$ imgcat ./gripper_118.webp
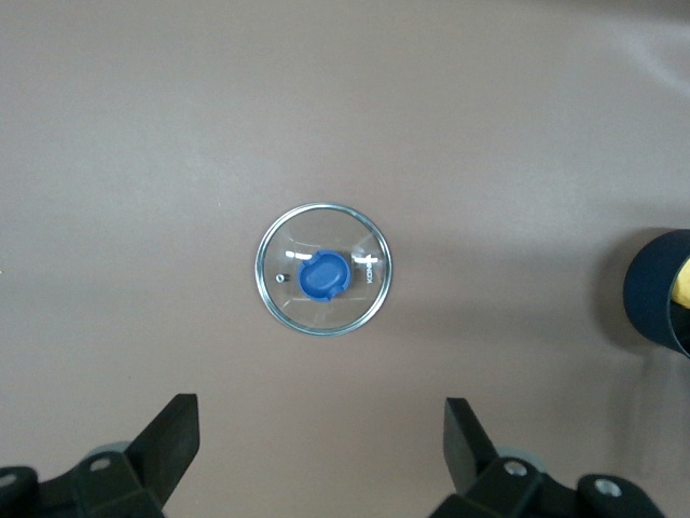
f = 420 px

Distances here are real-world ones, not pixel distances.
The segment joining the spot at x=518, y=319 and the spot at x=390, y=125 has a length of 30.6 cm.
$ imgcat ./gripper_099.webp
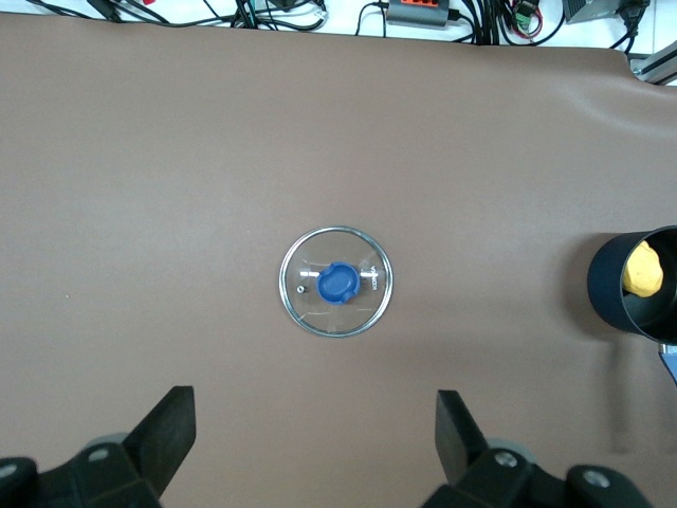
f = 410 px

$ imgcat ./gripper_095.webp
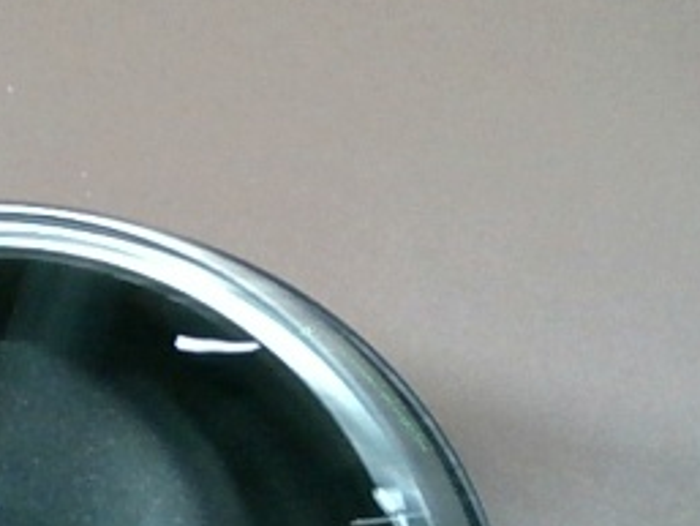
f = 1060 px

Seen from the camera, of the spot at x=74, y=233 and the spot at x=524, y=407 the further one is the spot at x=524, y=407.
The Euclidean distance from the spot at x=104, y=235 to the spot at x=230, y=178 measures 8.9 cm.
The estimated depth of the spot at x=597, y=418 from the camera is 30.5 cm.
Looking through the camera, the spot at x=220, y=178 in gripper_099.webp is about 62.9 cm away.
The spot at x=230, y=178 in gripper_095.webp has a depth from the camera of 28.0 cm.
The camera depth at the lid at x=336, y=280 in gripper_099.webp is 58.2 cm.
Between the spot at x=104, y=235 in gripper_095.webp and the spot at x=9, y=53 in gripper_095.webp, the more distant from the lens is the spot at x=9, y=53 in gripper_095.webp.
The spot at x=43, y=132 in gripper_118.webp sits 50.7 cm from the camera.
